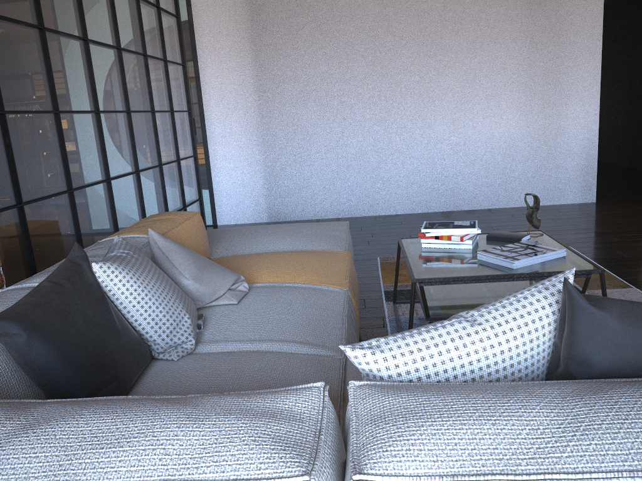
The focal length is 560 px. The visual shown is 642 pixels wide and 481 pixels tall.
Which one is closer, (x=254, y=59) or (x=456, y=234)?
(x=456, y=234)

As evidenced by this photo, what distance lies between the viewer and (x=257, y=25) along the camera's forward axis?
216 inches

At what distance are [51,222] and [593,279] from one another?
298 centimetres

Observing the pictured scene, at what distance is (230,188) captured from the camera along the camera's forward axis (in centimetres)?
589

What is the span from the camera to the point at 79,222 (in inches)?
110

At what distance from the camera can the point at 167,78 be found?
4.22 metres

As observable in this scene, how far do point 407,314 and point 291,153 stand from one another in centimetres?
318

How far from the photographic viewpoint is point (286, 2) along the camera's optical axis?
543 cm

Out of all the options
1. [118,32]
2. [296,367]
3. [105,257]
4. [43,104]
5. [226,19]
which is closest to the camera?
[296,367]

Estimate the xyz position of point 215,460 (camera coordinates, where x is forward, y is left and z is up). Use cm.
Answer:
(75, 14, -29)

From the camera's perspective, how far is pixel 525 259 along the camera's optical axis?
232 cm

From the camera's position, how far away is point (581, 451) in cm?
72

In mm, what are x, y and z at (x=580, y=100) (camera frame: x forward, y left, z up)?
(5471, -2557, 1414)

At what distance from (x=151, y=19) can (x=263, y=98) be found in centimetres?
181

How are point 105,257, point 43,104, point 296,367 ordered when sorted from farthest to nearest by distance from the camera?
point 43,104 > point 105,257 > point 296,367

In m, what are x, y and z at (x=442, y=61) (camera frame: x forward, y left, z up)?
(5.47, -1.19, 1.80)

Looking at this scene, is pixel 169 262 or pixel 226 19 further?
pixel 226 19

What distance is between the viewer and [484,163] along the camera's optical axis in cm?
567

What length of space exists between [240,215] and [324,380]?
4550 mm

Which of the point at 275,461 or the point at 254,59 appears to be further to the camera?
the point at 254,59

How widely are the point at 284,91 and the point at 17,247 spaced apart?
12.5 ft

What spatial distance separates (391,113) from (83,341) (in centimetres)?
468

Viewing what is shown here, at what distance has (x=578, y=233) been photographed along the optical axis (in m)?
4.46
